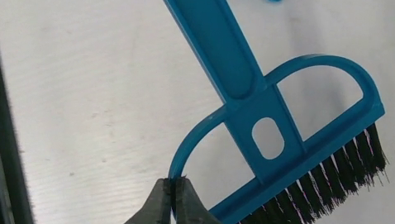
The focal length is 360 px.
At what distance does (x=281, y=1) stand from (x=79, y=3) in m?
0.149

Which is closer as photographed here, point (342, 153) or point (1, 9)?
point (342, 153)

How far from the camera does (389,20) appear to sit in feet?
0.796

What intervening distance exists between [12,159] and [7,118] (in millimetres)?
34

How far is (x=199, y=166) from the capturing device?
254mm

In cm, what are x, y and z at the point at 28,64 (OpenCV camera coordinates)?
(-13.5, -3.8, 27.8)

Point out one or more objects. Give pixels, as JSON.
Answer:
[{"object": "blue hand brush", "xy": [273, 134]}]

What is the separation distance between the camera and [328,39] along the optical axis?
0.812ft

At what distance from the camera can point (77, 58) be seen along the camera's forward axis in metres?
0.272

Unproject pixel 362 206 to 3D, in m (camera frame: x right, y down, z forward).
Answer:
(0.109, 0.063, 0.238)

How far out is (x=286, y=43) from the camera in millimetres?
251

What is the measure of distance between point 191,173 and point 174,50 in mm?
90

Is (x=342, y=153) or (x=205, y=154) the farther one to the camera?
(x=205, y=154)

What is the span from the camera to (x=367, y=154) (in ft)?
0.521

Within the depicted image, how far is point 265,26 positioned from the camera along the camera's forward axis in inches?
9.99

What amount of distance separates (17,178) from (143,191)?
109 millimetres

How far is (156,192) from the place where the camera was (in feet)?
0.388

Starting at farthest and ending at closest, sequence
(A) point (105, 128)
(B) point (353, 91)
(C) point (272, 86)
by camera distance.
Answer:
(A) point (105, 128) > (B) point (353, 91) > (C) point (272, 86)
